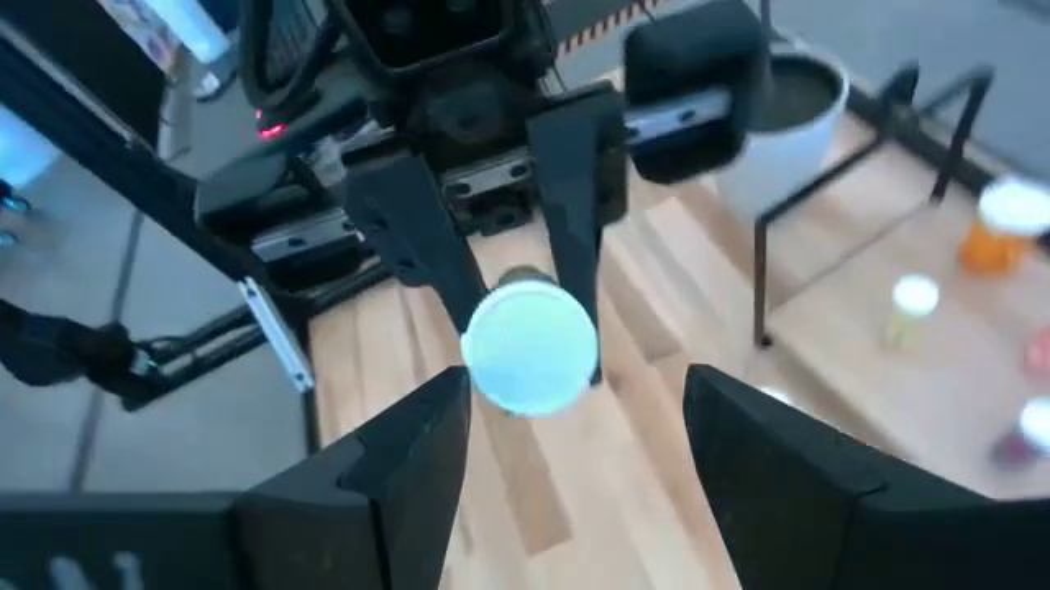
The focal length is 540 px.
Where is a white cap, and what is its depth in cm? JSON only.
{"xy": [530, 338], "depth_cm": 10.6}
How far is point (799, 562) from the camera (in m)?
0.068
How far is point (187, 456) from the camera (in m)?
1.630
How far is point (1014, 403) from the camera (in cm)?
37.4
